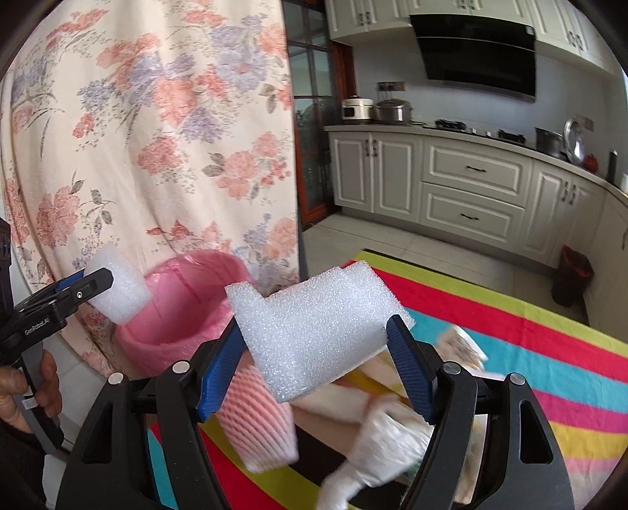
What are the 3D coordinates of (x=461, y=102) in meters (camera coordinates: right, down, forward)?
(1.144, -1.231, 1.339)

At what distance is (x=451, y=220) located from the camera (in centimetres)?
145.1

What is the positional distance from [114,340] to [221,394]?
17.22 inches

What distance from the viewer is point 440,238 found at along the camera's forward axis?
1601mm

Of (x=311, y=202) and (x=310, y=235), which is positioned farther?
(x=311, y=202)

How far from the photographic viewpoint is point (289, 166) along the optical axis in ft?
1.983

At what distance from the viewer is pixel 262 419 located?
0.188 metres

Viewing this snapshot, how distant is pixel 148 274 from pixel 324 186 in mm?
1976

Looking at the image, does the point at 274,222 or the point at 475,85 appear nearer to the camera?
the point at 274,222

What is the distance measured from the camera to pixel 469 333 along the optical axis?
11.59 inches

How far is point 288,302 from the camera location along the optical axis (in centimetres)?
11.9

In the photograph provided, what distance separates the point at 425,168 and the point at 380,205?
0.488m

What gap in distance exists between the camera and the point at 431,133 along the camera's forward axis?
4.068 ft

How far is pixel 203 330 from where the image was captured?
26.6 cm

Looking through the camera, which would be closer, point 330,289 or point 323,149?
point 330,289

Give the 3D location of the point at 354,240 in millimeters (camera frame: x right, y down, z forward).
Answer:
(286, -140, 1761)

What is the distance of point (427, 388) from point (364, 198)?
1913 mm

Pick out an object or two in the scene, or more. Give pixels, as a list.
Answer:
- pink foam net sleeve (259, 428)
